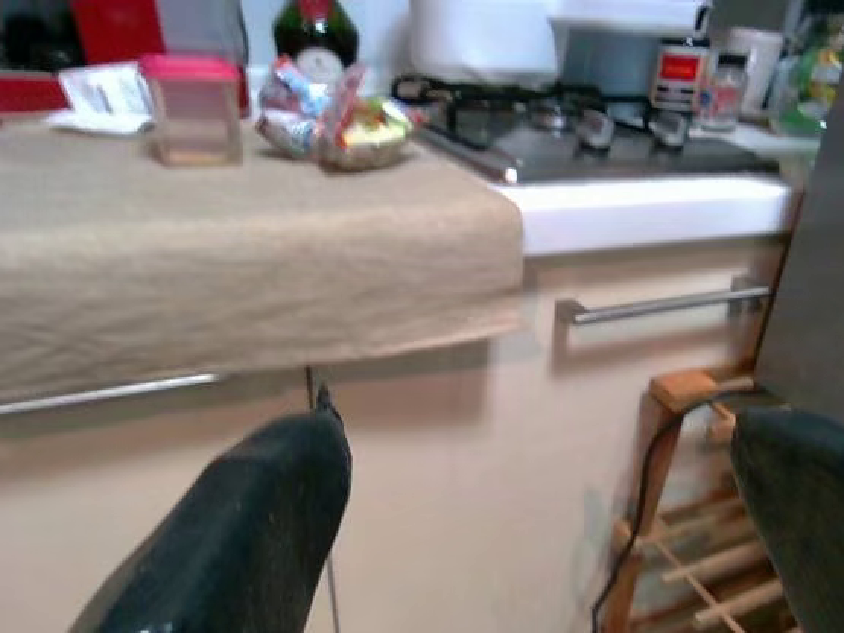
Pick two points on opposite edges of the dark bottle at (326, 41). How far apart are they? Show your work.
Actual size ≈ 9.1 cm
Edge pixels: (276, 41), (358, 41)
Size in pixels = 358 − 276 = 82 px
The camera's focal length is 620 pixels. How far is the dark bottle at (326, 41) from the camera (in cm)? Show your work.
Depth = focal length × actual size / size in pixels = 620 × 9.1 / 82 = 68.8 cm
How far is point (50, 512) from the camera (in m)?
0.377
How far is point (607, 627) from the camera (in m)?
0.685
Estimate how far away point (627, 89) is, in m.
0.795
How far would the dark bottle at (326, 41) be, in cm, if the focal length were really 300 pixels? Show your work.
Depth = focal length × actual size / size in pixels = 300 × 9.1 / 82 = 33.3 cm
